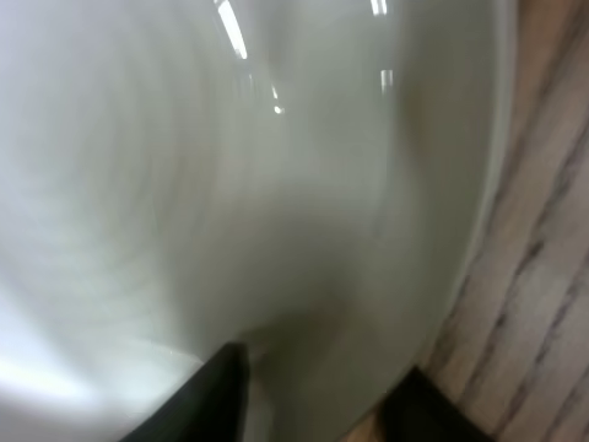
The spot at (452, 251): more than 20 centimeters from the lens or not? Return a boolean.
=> False
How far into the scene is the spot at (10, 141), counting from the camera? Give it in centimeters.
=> 9.2
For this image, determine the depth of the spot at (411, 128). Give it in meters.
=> 0.072
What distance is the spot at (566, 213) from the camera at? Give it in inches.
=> 3.0
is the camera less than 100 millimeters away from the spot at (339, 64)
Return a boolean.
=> True
